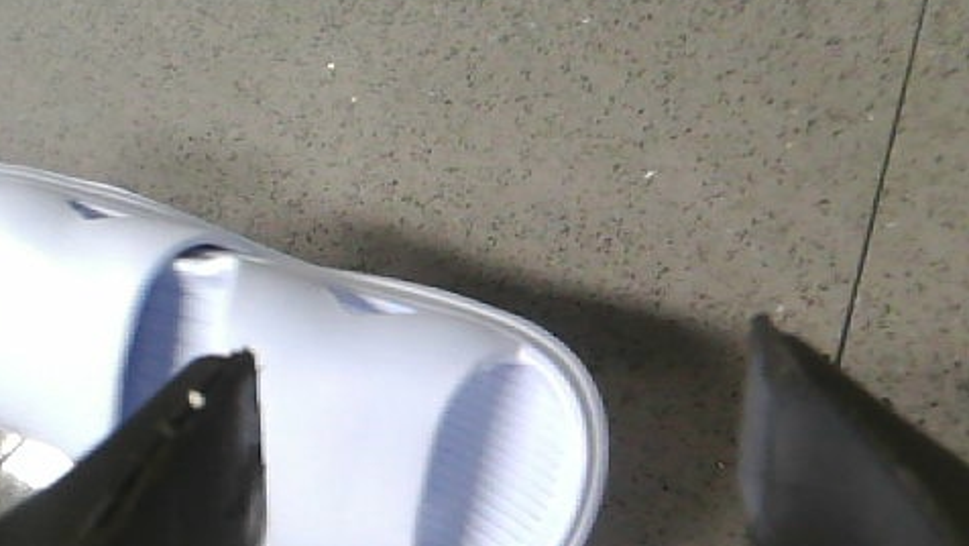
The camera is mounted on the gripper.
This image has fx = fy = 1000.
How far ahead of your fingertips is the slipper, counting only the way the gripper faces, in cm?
14.6 centimetres or so.
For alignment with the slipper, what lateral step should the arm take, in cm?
1.6 centimetres left to line up with the slipper.
